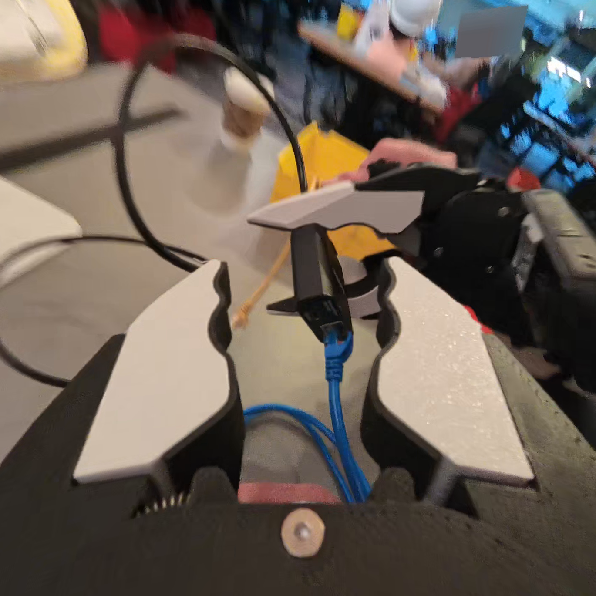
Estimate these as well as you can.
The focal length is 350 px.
From the lens, the yellow bin at x=321, y=161 is about 26 in away.
The range from the camera to the switch at x=316, y=287 is 7 in.
Looking through the camera, the paper cup at x=244, y=111 is about 24 in away.
The spot at pixel x=322, y=3 and the spot at pixel x=136, y=183 differ in depth, and the closer of them is the spot at pixel x=136, y=183.
Between the spot at pixel x=491, y=288 and the spot at pixel x=471, y=289, the greater distance from the camera belongs to the spot at pixel x=491, y=288.
